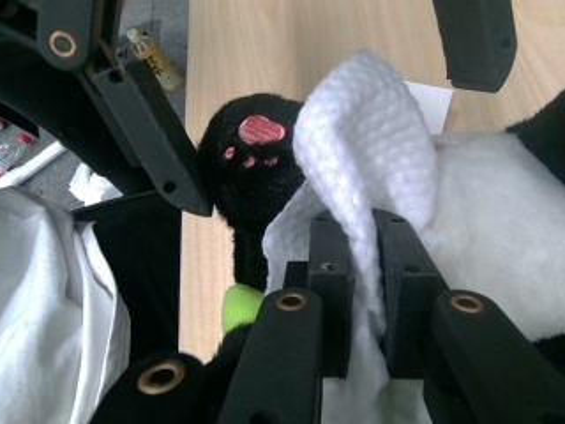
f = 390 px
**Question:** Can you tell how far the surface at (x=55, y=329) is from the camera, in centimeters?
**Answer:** 29.2 cm

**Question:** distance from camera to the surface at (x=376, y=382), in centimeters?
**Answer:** 7.3 cm

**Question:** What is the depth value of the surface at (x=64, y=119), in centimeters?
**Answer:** 40.7 cm

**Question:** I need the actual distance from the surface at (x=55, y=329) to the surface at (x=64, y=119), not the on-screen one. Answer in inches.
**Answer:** 8.6 in

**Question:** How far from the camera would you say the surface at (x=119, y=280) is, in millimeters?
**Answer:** 347 mm

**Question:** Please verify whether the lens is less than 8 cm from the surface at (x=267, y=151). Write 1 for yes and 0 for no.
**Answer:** 0

